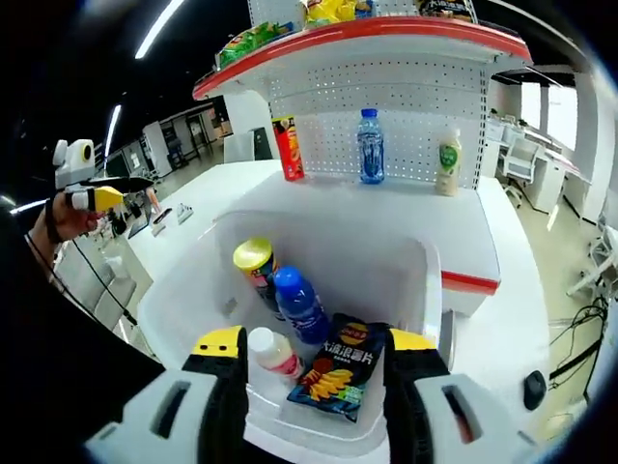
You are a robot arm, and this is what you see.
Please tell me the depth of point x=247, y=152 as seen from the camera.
Approximately 169.7 cm.
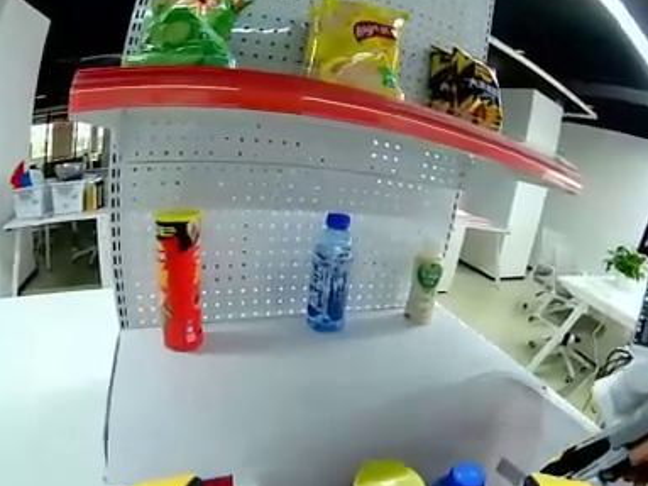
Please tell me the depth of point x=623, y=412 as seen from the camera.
Approximately 21.9 cm.
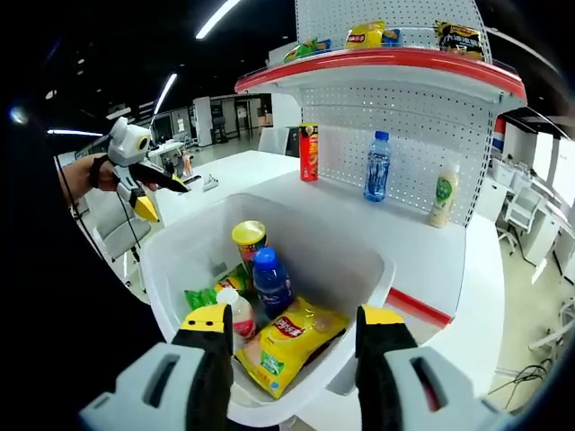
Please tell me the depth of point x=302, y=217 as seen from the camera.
Approximately 36.9 cm.
